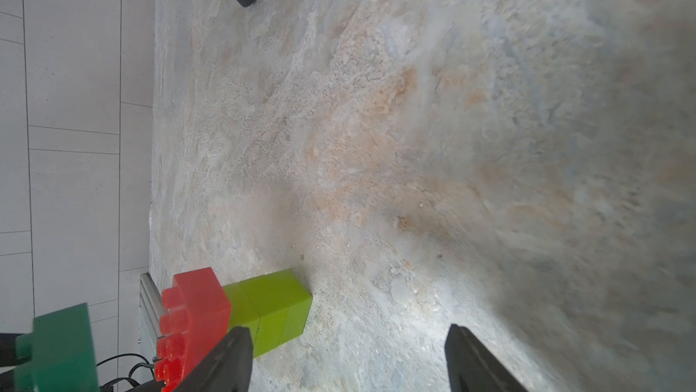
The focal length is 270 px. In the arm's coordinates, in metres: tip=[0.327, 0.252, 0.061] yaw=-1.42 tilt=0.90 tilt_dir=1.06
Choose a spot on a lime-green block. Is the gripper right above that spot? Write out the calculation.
Lime-green block: pixel (244, 316)
Spot straight below the gripper: (419, 300)
Error right in the picture ≈ -0.089 m
Error up in the picture ≈ -0.021 m
Picture right, in the arm's axes = (cos(yaw), sin(yaw)) = (cos(-1.42), sin(-1.42)) = (0.150, -0.989)
Picture up, in the arm's axes = (-sin(yaw), cos(yaw)) = (0.989, 0.150)
Move = error right × picture right + error up × picture up = -0.089 × (0.150, -0.989) + (-0.021) × (0.989, 0.150) = (-0.034, 0.085) m
New position = tip + move = (0.327, 0.252) + (-0.034, 0.085) = (0.293, 0.337) m
Length of the move = √((-0.034)² + 0.085²) = 0.092 m
Lined up (within 0.02 m)? 0.092 ≥ 0.02, so no
